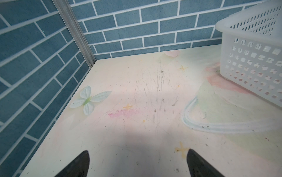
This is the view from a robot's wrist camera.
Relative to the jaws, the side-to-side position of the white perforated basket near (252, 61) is 20.2 centimeters to the right.
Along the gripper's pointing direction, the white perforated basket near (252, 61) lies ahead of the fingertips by 11.9 centimeters.
